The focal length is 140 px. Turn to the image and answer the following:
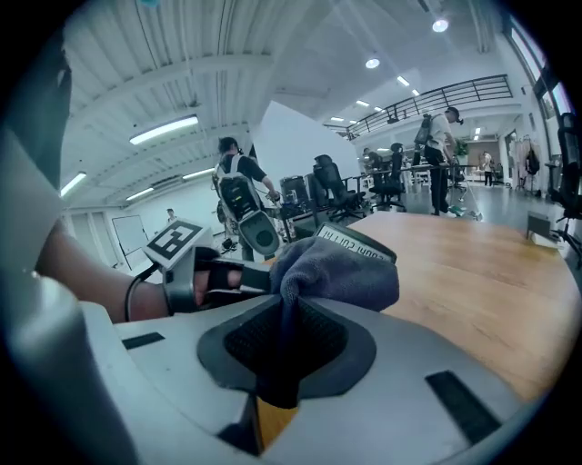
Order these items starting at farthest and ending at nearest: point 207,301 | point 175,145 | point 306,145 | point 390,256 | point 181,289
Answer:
point 306,145
point 175,145
point 390,256
point 207,301
point 181,289

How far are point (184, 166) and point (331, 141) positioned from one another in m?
4.953

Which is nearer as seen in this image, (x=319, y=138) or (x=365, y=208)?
(x=365, y=208)

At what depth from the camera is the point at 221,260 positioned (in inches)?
4.83

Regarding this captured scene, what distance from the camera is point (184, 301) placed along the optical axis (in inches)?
3.48

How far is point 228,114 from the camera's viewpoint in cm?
217.4

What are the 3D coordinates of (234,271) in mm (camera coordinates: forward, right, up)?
(124, -55, -40)

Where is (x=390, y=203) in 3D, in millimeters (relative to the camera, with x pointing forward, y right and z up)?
(2214, 1863, 486)

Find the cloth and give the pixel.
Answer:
[336, 272]

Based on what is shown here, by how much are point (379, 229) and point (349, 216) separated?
1.736 m

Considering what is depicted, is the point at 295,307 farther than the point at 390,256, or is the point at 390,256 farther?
the point at 390,256

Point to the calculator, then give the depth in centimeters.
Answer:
(359, 242), 17.3 centimeters

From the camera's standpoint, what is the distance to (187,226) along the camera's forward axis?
0.137 metres

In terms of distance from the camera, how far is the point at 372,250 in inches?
6.48

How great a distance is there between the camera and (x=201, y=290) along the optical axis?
110 millimetres

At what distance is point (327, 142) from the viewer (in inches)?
150.17

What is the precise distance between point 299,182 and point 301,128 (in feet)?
5.576

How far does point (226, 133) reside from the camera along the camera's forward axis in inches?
104.43

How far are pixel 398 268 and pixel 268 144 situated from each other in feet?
11.207
